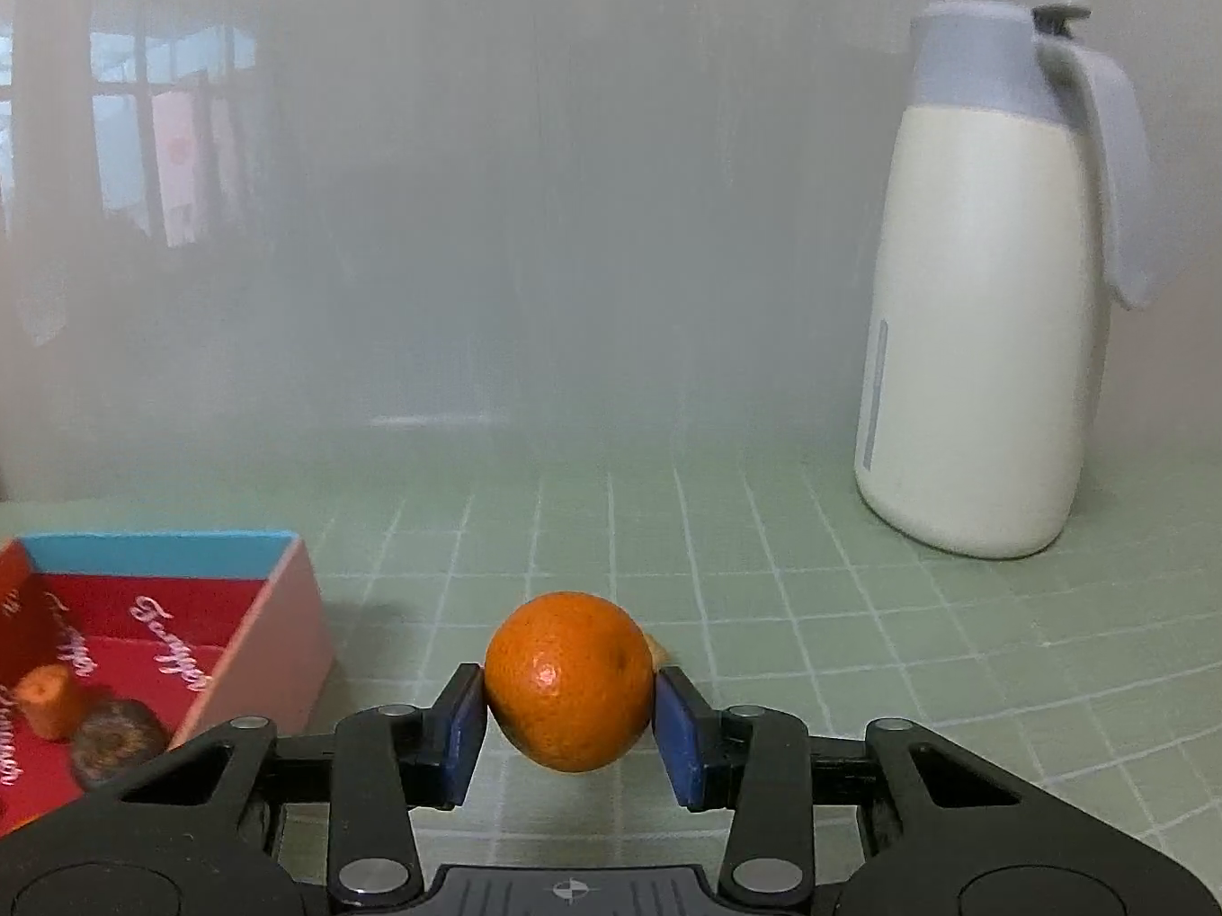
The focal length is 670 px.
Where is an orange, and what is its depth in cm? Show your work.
Pixel: (569, 663)
Opposite edges: (568, 592), (568, 771)
Size in the image = 771 - 592 = 179 px
Real size ≈ 3.6 cm
Distance = focal length · real size / size in the image = 670 · 3.6 / 179 = 13.5 cm
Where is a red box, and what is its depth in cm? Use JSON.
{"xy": [209, 627], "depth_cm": 24.9}
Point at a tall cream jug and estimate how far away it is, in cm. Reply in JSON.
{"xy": [1019, 193], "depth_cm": 20.5}
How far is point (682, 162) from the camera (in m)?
0.326
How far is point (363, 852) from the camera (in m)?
0.064
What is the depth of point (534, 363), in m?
0.387
